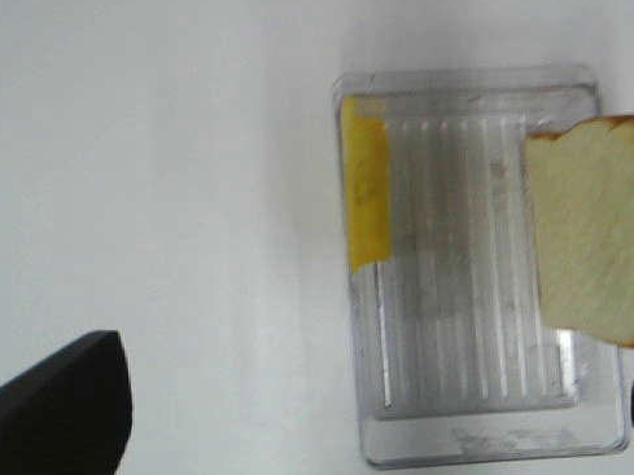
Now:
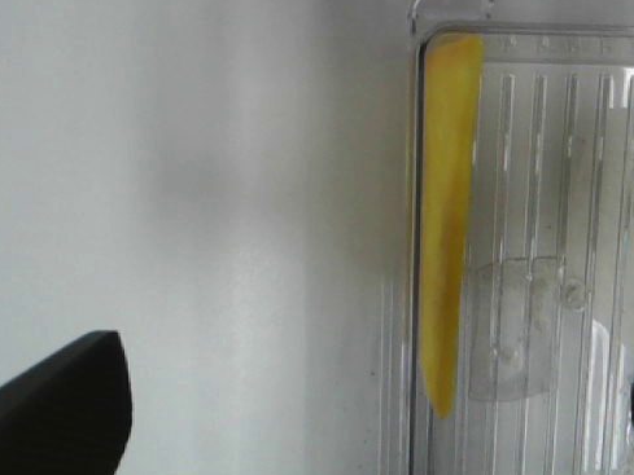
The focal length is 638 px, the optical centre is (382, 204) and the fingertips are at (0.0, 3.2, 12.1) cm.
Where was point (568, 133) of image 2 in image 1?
[445, 155]
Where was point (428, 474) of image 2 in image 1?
[383, 371]
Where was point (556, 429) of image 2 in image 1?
[462, 338]
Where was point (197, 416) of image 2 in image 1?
[234, 336]
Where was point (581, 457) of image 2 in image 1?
[479, 356]
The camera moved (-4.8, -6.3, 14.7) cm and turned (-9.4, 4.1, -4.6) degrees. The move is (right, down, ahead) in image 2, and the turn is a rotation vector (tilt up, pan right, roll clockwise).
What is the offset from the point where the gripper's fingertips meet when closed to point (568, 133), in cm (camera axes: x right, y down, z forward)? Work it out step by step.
Same point in image 1: (445, 155)
Lens distortion: small
Corrected for the turn = (445, 155) rotated by (9.4, -4.1, 4.6) degrees = (408, 52)
Shift in x = 408 - 568 = -160 px
Pixels from centre = 408 - 382 = 26 px
Depth = (focal length * move right - pixels from centre * move ahead) / shift = (638 * (-4.8) - 26 * 14.7) / (-160) = (-3062.4 - 382.2) / (-160) = -3444.6 / (-160) = 21.5 cm
Right of the camera = (x - centre x) * depth / focal length = (568 - 382) * 21.5 / 638 = 6.3 cm
Down from the camera = (y - centre y) * depth / focal length = (133 - 204) * 21.5 / 638 = -2.4 cm
Offset = (right, down, depth) - fingertips = (6.3, -2.4, 21.5) - (0.0, 3.2, 12.1) = (6.3, -5.6, 9.4) cm
If I closed now, would that point be between the fingertips? no
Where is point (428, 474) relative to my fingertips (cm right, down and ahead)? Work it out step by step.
Same point in image 1: (383, 371)
Lens distortion: small
Corrected for the turn = (383, 371) rotated by (9.4, -4.1, 4.6) degrees = (329, 261)
Shift in y = 261 - 474 = -213 px
Pixels from centre = 261 - 204 = 57 px
Depth = (focal length * move down - pixels from centre * move ahead) / shift = (638 * (-6.3) - 57 * 14.7) / (-213) = (-4019.4 - 837.9) / (-213) = -4857.3 / (-213) = 22.8 cm
Right of the camera = (x - centre x) * depth / focal length = (428 - 382) * 22.8 / 638 = 1.6 cm
Down from the camera = (y - centre y) * depth / focal length = (474 - 204) * 22.8 / 638 = 9.6 cm
Offset = (right, down, depth) - fingertips = (1.6, 9.6, 22.8) - (0.0, 3.2, 12.1) = (1.6, 6.4, 10.7) cm
If I closed now, would that point be between the fingertips? no
